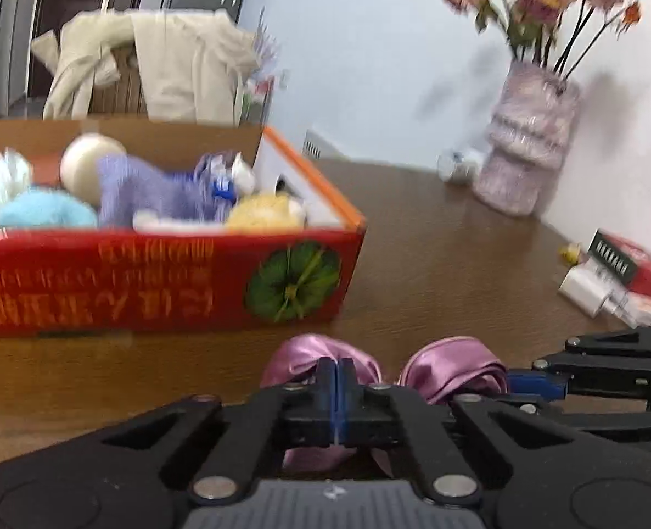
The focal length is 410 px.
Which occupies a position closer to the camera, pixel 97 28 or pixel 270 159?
pixel 270 159

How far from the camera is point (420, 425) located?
3.13 inches

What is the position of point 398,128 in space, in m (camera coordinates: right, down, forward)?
(0.188, -0.353, 1.015)

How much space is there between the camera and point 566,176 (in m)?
0.59

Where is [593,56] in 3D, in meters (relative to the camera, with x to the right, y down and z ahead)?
(0.443, -0.348, 0.508)

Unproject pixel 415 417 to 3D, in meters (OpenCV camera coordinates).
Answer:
(0.020, 0.034, 0.084)

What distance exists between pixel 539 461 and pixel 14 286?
22.5 centimetres

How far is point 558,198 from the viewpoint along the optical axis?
614mm

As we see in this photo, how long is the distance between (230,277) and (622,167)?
23.66 inches

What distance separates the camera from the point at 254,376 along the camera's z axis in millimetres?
216

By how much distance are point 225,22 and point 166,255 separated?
924mm

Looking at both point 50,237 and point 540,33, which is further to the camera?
point 540,33

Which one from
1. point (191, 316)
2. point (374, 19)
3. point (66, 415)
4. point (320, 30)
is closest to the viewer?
point (66, 415)

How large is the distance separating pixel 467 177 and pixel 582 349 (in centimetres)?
55.1

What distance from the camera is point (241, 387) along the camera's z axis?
20.6cm

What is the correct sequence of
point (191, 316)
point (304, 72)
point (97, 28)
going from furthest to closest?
point (304, 72)
point (97, 28)
point (191, 316)

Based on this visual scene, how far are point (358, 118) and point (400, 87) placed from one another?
0.22 meters

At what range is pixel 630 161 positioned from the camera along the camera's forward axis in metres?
0.48

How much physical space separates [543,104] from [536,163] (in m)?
0.09

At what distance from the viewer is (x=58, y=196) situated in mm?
220

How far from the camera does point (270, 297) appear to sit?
0.774 feet

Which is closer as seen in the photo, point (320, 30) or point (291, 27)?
point (320, 30)

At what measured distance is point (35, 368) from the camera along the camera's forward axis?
17.3cm
